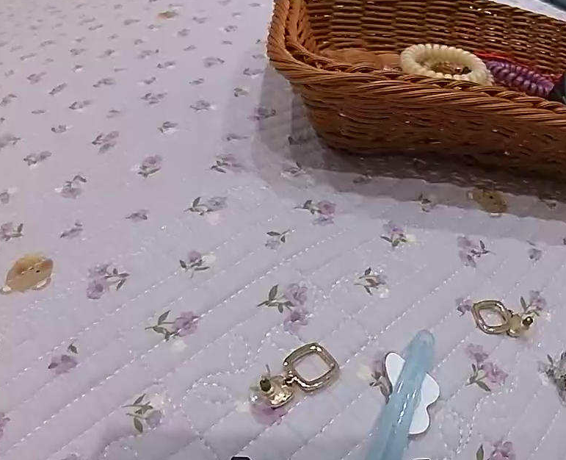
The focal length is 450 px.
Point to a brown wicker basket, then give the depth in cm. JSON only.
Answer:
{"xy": [491, 128], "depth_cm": 20.3}

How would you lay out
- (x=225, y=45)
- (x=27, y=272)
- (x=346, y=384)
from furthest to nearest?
(x=225, y=45), (x=27, y=272), (x=346, y=384)

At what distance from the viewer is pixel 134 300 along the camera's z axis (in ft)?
0.509

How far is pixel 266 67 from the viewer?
0.313 meters

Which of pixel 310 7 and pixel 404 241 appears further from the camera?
pixel 310 7

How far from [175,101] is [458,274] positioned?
191mm

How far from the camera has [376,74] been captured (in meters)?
0.178

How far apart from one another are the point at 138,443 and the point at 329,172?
0.151 m

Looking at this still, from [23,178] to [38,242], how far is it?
57mm

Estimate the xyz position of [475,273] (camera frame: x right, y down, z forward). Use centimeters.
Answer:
(8.0, 1.6, 17.8)

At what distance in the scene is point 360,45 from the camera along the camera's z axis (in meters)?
0.327

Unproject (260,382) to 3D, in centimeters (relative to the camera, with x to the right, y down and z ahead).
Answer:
(-0.7, 4.7, 13.4)

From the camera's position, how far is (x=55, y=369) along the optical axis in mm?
133

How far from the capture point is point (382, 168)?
22.8 centimetres

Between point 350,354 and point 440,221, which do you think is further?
point 440,221

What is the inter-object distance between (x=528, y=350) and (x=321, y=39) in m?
0.264

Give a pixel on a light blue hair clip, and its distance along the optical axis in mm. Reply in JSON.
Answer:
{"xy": [387, 438], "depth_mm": 122}

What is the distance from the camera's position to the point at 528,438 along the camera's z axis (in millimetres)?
122

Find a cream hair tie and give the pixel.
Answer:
(443, 63)

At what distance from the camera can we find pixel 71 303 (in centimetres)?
15.3
